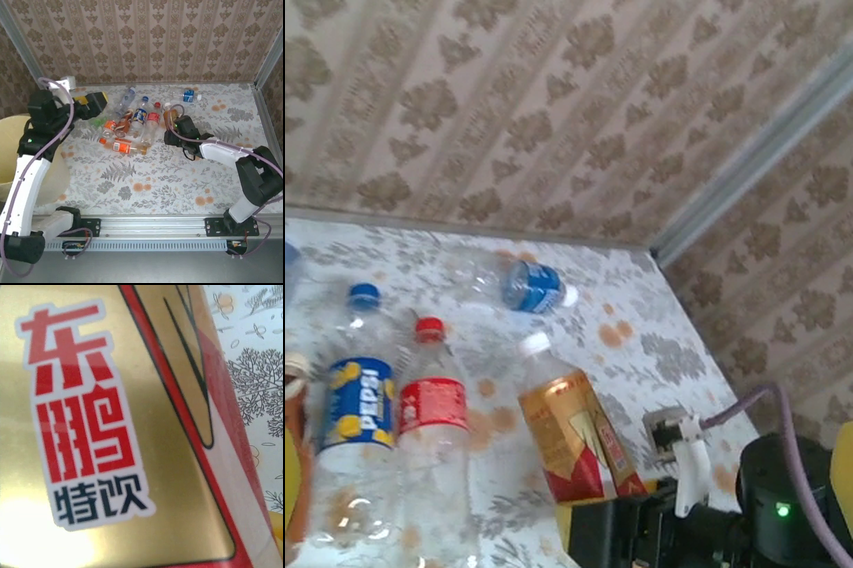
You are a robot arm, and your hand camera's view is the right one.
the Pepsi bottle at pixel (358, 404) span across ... 5.2 cm
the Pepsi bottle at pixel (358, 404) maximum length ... 22.9 cm
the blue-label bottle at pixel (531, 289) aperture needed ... 8.1 cm
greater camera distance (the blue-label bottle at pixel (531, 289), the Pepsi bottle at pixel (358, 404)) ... the blue-label bottle
